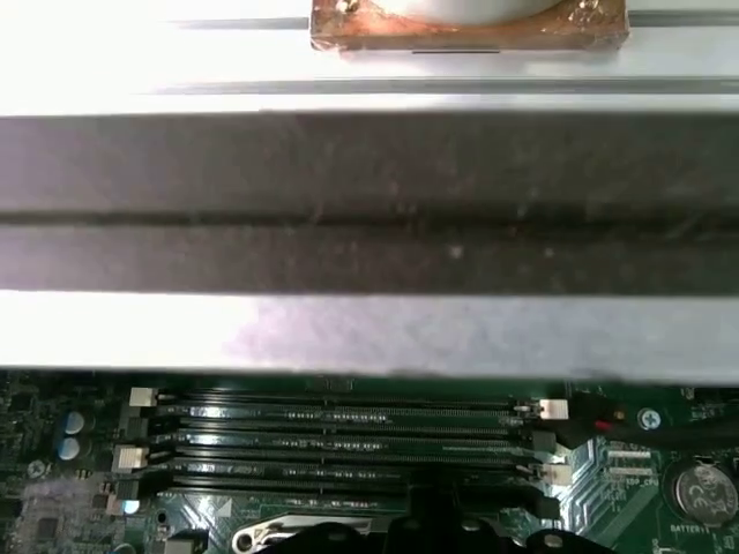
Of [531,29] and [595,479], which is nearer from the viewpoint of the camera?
[595,479]

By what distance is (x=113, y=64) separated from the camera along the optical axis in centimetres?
23.7

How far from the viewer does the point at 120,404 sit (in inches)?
6.96

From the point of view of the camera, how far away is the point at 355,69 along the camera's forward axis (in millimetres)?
231

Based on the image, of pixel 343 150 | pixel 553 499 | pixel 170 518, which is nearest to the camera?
pixel 343 150

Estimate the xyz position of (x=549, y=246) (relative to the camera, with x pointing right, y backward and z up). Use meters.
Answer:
(0.012, -0.031, 0.002)

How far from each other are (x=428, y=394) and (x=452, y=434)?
0.016 metres

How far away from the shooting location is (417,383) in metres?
0.173

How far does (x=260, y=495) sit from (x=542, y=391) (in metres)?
0.109

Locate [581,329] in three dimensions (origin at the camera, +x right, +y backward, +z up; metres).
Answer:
(0.014, -0.030, -0.003)

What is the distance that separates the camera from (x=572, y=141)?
3.1 cm

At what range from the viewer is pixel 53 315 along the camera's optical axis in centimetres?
3.1

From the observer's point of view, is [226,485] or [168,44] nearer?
[226,485]

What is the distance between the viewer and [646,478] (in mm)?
163

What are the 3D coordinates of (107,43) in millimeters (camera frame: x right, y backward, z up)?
(-138, -239, 125)

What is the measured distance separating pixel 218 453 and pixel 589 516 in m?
0.135

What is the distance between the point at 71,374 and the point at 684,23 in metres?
0.326

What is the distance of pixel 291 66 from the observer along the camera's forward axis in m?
0.233

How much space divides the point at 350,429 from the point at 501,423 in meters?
0.055

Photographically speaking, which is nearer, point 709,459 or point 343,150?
point 343,150

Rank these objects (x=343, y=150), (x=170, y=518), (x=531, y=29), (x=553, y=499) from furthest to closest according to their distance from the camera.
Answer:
1. (x=531, y=29)
2. (x=170, y=518)
3. (x=553, y=499)
4. (x=343, y=150)

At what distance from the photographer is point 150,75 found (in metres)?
0.235

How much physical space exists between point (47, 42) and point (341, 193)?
29.4cm
